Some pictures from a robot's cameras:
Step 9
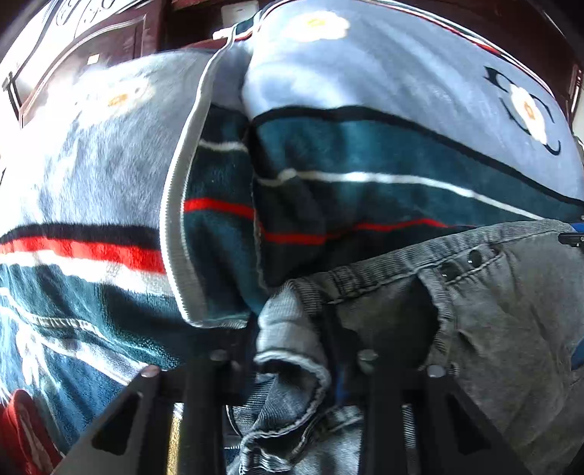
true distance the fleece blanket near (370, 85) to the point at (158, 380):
19.7 cm
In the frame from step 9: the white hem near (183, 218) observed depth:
9.0 cm
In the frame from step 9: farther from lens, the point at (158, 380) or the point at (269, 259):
The point at (269, 259)
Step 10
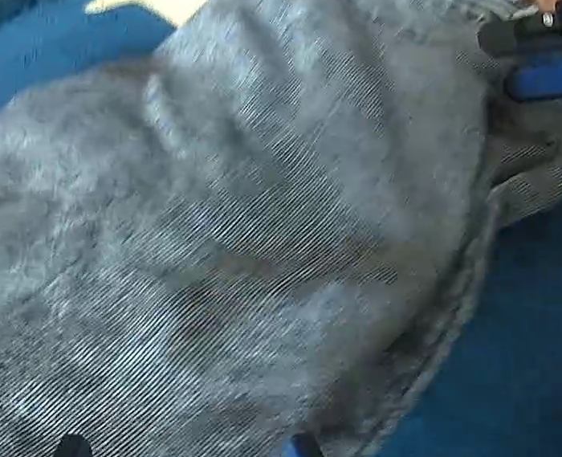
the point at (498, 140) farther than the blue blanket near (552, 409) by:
6.0 cm
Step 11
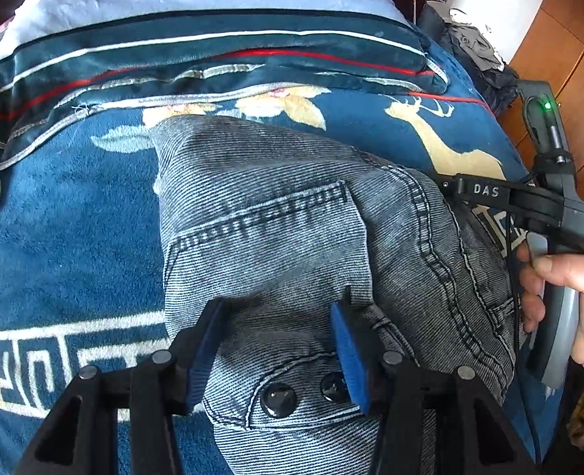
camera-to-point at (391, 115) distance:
25.5 cm
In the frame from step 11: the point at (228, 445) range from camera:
9.0 cm
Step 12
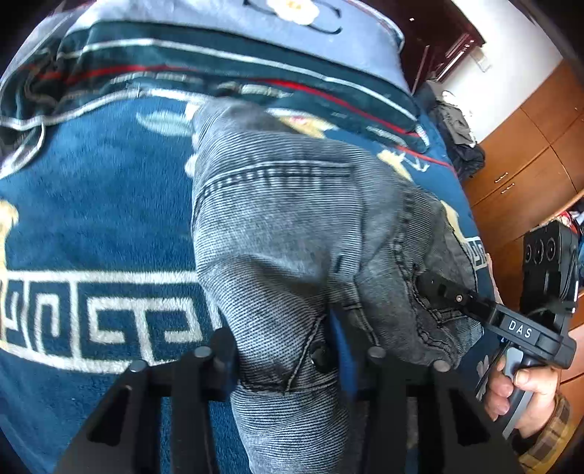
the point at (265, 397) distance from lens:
8.0 cm
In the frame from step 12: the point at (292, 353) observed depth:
8.5 cm
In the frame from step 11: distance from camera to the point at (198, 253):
11.4 cm
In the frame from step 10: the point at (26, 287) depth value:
14.8 cm
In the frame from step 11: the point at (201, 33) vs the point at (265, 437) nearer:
The point at (265, 437)
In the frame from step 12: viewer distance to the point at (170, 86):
17.3 cm
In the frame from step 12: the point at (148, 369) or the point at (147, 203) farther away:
The point at (147, 203)
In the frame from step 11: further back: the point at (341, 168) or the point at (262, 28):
The point at (262, 28)
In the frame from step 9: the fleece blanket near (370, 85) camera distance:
12.8 cm
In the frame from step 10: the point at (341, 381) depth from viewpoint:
15.5 cm
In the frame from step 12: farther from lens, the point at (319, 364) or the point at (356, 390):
The point at (319, 364)
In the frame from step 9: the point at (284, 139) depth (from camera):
12.8 cm
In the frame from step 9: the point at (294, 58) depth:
13.5 cm
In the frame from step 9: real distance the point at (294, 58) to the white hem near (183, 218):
14.1 cm
